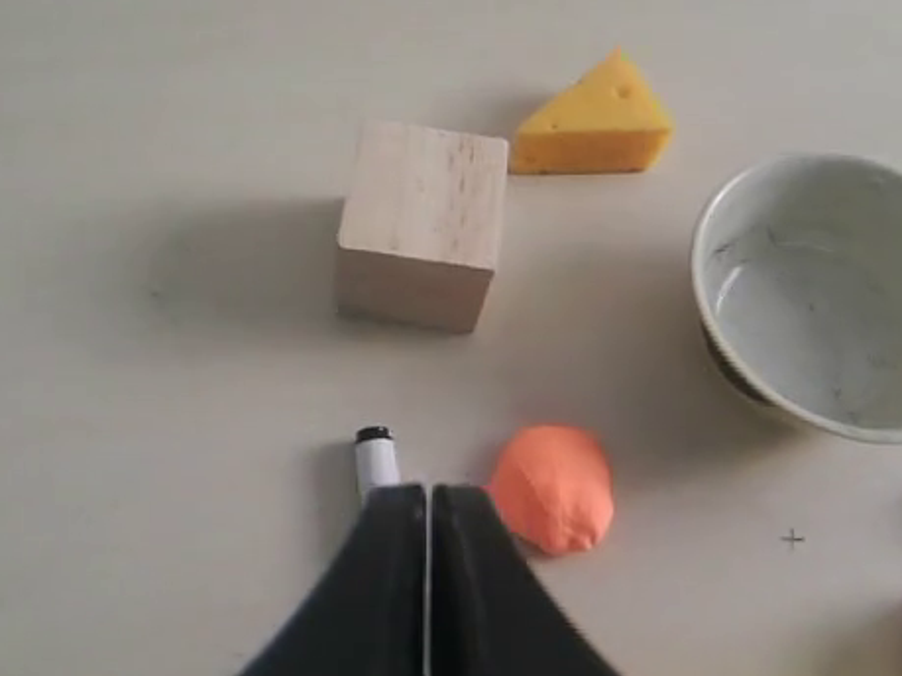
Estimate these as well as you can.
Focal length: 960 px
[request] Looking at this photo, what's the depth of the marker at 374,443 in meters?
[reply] 0.374 m
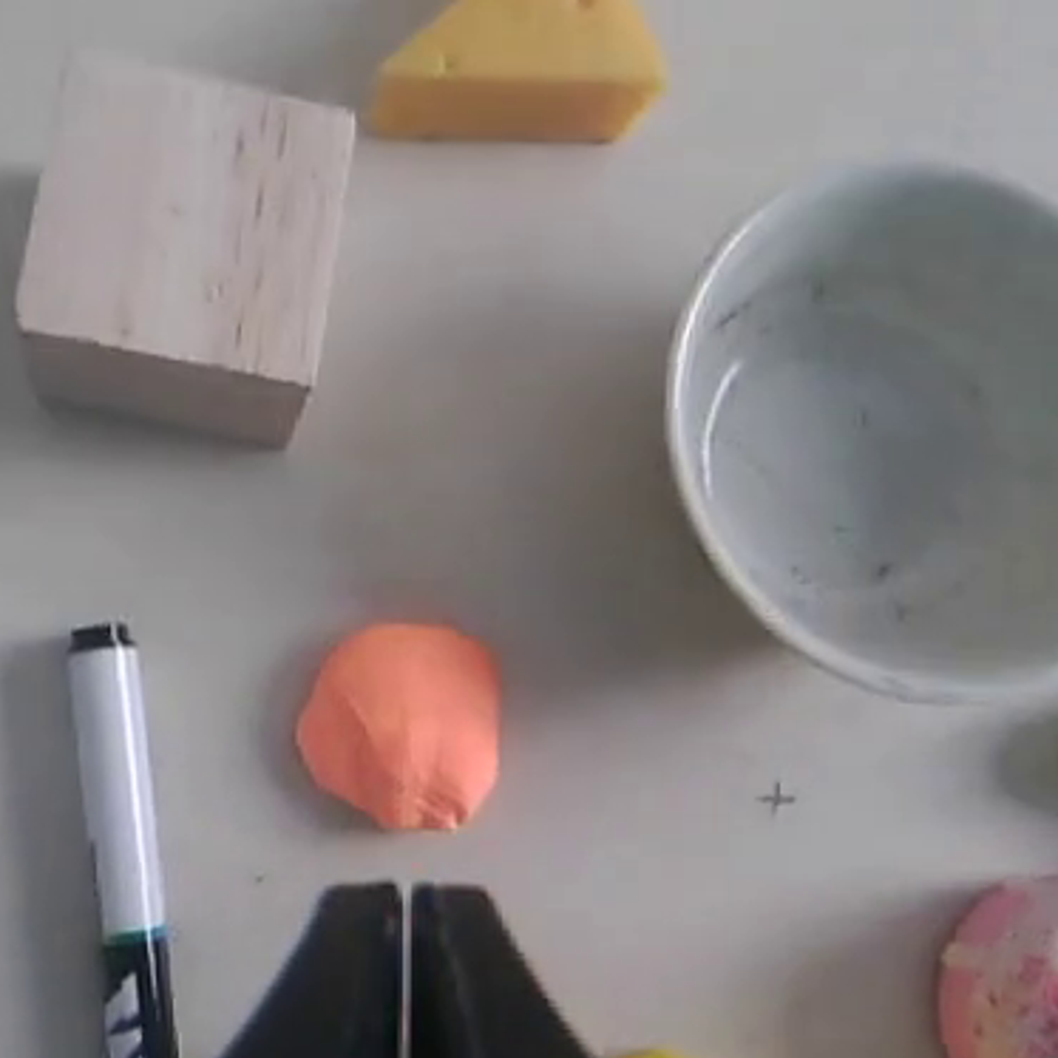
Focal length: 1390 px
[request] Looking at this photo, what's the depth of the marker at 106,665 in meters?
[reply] 0.315 m
